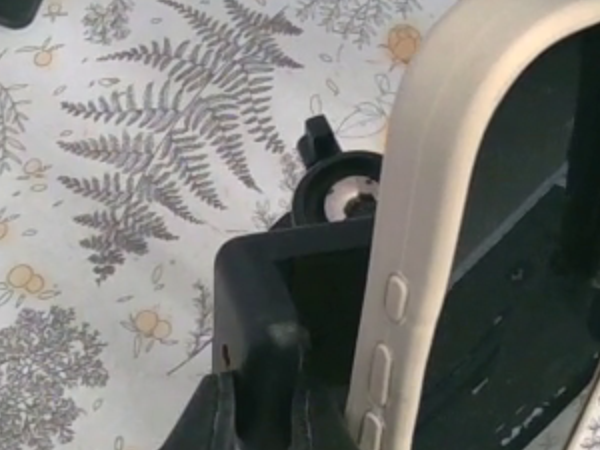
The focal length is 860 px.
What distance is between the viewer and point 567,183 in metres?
0.128

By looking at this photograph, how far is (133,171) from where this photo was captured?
396 mm

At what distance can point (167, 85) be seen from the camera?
41.2 cm

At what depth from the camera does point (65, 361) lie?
364mm

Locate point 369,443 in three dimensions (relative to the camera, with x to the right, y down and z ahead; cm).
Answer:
(1.0, 3.2, 12.5)

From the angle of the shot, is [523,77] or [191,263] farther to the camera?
[191,263]

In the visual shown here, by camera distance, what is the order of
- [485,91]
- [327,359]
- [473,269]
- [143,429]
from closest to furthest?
[485,91]
[473,269]
[327,359]
[143,429]

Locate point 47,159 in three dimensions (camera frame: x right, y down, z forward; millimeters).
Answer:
(-117, -30, 396)

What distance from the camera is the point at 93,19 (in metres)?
0.422

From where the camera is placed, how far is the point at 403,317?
0.108 m

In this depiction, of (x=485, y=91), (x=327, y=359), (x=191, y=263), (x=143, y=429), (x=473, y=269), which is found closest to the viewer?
(x=485, y=91)

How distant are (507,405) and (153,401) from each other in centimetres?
23.1

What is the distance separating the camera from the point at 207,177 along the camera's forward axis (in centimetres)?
39.7

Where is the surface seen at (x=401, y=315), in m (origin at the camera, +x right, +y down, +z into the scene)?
(0.013, 0.011, 0.108)

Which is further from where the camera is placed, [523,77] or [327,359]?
[327,359]

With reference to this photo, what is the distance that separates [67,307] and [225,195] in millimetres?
86

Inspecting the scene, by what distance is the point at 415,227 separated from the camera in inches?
3.96

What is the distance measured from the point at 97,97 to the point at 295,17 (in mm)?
104

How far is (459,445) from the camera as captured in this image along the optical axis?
15.3 centimetres

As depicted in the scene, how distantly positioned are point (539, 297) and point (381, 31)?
1.010 feet

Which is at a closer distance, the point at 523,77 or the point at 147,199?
the point at 523,77

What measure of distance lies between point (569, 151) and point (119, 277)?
0.930ft

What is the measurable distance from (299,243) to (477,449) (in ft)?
0.176
